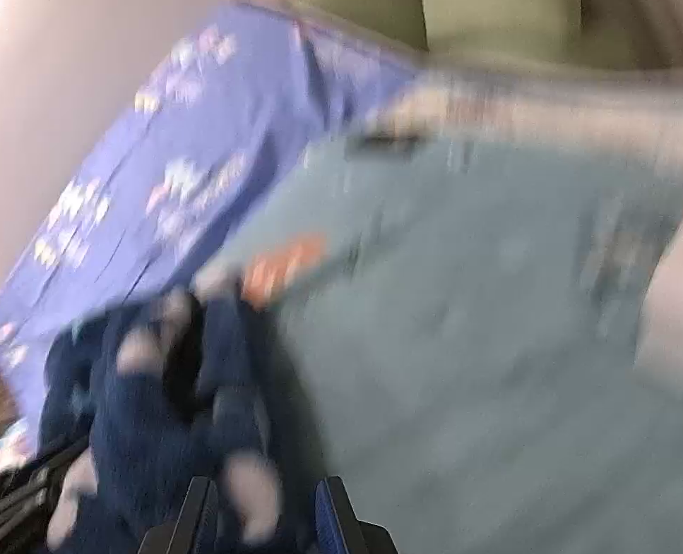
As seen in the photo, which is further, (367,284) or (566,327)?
(367,284)

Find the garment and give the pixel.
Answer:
(158, 433)

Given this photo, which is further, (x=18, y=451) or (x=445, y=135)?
(x=18, y=451)

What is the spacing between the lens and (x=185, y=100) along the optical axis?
113.8 cm

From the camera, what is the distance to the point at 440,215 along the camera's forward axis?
336mm

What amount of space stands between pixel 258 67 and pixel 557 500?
1.180 meters

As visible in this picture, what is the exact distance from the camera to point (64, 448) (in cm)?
20.6

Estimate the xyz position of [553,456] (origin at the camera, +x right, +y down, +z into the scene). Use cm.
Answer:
(8.4, 6.2, 14.3)

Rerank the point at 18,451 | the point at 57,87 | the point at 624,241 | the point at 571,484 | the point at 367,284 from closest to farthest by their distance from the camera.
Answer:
the point at 571,484 → the point at 624,241 → the point at 367,284 → the point at 18,451 → the point at 57,87

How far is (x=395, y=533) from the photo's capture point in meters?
0.147

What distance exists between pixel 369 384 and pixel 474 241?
0.416 feet

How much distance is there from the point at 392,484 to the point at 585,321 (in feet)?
0.394

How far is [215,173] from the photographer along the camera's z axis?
100.1 cm

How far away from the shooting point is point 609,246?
0.721 ft

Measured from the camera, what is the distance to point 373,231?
36.3cm

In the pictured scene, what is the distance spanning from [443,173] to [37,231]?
4.643ft

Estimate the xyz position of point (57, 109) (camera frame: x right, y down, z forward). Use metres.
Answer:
(-0.894, -0.626, 1.174)

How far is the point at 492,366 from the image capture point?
0.632 feet
